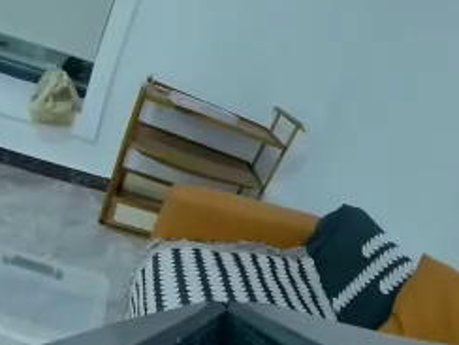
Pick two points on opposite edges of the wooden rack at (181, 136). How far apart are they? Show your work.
Real size ≈ 68.6 cm
Opposite edges: (121, 145), (265, 188)
Size in the image = √((265 − 121)² + (188 − 145)²) = 150 px
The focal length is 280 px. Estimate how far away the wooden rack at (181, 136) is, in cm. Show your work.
Distance from the camera = focal length × real size ÷ size in the image = 280 × 68.6 ÷ 150 = 128.1 cm
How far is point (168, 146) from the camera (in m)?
1.255
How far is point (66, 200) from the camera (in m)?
1.258
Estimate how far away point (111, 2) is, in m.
1.158
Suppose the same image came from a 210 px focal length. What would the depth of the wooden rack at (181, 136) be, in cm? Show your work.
Distance from the camera = focal length × real size ÷ size in the image = 210 × 68.6 ÷ 150 = 96.0 cm
